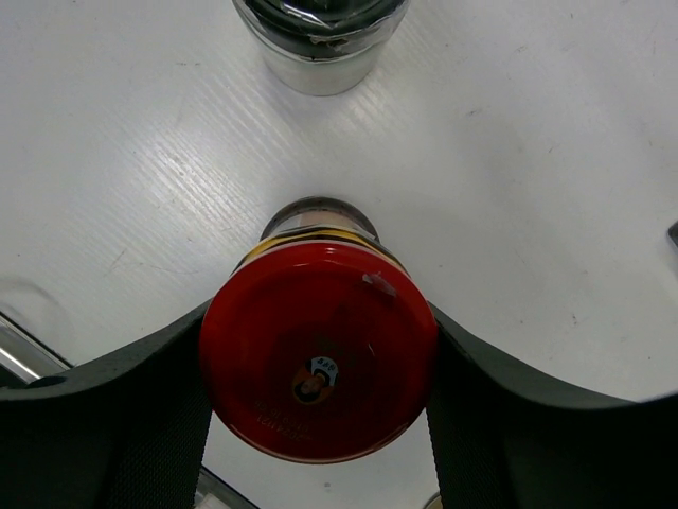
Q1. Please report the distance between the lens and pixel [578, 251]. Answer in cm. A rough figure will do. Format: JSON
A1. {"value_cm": 24}

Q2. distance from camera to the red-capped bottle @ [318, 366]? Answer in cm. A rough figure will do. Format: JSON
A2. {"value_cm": 11}

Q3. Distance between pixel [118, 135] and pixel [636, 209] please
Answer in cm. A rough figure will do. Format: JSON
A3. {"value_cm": 29}

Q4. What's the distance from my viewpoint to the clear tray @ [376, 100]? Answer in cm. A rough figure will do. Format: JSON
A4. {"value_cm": null}

